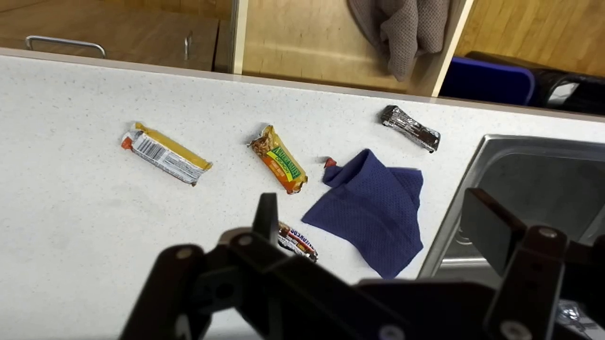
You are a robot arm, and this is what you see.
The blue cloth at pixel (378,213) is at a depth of 24.6in.
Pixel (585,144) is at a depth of 26.6in.
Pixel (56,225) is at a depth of 21.5in.
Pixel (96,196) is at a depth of 21.0in.
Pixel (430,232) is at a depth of 28.3in.
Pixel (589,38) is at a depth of 59.1in.
